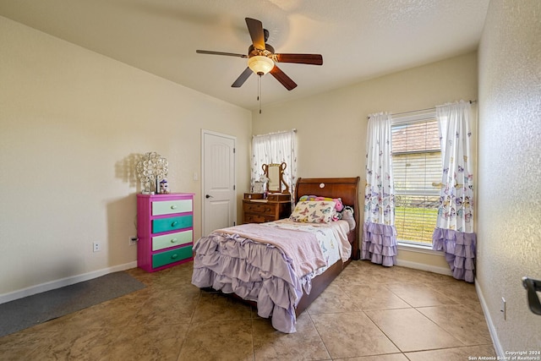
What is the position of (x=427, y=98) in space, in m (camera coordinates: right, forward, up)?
(2.05, 2.89, 1.07)

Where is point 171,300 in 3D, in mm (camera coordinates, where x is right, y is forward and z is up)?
(-974, 2174, -1178)

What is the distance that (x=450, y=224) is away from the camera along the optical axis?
2633 millimetres

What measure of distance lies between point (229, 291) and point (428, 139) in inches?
121

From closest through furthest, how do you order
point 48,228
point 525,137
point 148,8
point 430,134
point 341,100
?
point 525,137
point 148,8
point 48,228
point 430,134
point 341,100

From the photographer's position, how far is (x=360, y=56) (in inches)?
106

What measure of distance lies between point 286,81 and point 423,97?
1901 mm

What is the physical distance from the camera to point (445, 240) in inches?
105

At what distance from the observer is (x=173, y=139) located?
3.49m

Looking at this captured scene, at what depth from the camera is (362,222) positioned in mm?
3342

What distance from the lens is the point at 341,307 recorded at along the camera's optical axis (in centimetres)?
205

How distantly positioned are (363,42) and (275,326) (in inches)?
115

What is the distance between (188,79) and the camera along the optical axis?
3332 millimetres

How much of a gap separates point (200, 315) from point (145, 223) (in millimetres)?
1544

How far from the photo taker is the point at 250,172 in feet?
15.5

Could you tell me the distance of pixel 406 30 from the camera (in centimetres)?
225

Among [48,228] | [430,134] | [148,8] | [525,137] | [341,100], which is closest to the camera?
[525,137]

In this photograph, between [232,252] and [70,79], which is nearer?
[232,252]

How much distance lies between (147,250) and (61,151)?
4.88 feet

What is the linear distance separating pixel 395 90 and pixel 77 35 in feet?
12.8

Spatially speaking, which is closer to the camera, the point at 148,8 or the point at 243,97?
the point at 148,8

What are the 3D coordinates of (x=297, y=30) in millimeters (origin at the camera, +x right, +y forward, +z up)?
(278, 2238, 1520)

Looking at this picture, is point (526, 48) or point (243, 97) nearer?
point (526, 48)
